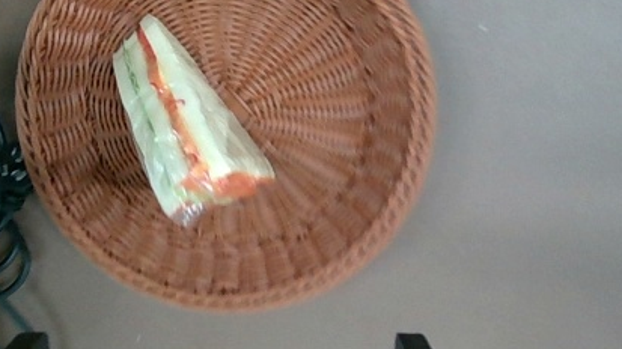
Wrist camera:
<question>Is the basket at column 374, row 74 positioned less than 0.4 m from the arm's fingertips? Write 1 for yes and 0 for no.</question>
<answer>1</answer>
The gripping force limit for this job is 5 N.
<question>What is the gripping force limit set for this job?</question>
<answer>The gripping force limit is 5 N.</answer>
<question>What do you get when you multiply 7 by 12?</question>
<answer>Eighty-four</answer>
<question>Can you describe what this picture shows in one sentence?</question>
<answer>A wrapped sandwich lies in a round brown woven basket on a grey surface, with some dark cables at the left edge.</answer>
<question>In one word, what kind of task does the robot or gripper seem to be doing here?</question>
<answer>Picking</answer>
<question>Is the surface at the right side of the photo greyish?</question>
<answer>Yes, the surface on the right side is greyish.</answer>
